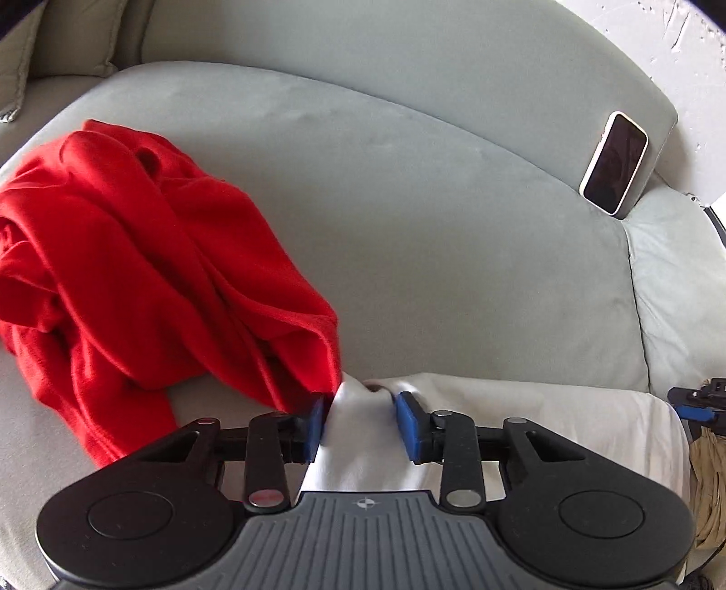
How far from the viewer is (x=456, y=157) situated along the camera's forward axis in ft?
1.091

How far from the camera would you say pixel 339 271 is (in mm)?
227

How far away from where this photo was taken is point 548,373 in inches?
9.30

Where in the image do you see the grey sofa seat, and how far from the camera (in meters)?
(408,226), 0.264 meters

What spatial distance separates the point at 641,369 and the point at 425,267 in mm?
283

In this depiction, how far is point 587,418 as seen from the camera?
20.6 centimetres

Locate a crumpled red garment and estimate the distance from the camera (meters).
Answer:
[135,272], 0.119 meters

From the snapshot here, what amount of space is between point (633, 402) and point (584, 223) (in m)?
0.244

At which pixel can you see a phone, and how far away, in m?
(614,164), 0.373 m

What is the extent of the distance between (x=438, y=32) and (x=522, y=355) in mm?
415

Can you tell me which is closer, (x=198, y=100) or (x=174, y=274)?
(x=174, y=274)

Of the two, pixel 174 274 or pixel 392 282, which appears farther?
pixel 392 282

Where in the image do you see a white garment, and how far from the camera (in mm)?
(544,406), 189 mm

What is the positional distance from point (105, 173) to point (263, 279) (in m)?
0.103

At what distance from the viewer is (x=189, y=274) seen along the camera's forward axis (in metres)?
0.137

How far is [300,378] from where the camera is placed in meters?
0.160

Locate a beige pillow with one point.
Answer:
[27, 59]

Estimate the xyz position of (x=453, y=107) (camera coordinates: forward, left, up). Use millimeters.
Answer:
(385, -117, 289)

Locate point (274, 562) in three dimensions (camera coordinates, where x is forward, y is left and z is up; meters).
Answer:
(0.044, 0.015, -0.040)

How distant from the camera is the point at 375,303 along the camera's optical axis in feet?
0.732

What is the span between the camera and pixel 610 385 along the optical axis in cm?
25.3

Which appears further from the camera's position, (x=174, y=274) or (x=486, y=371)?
(x=486, y=371)
